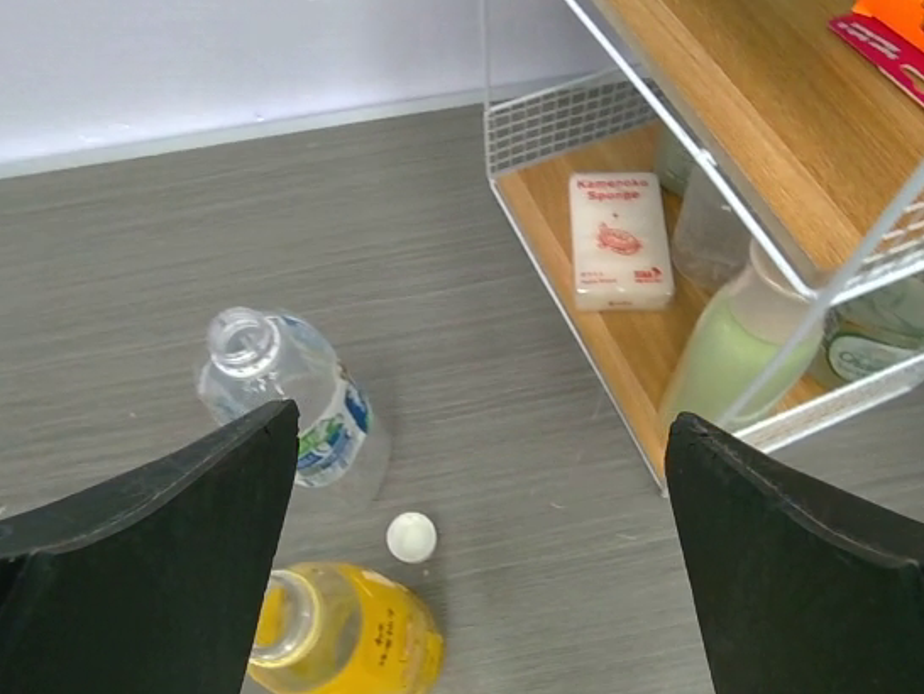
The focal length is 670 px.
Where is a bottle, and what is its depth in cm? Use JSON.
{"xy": [346, 640], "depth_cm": 24.3}
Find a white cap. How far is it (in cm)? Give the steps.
Location: (410, 535)
Edges: (411, 512), (411, 562)
Apparent span = 562 - 512 = 50 px
True span ≈ 3.2 cm
Distance = focal length * true span / apparent span = 670 * 3.2 / 50 = 42.9 cm
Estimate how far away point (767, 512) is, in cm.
9.4
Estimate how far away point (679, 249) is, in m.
0.495
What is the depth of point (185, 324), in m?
0.524
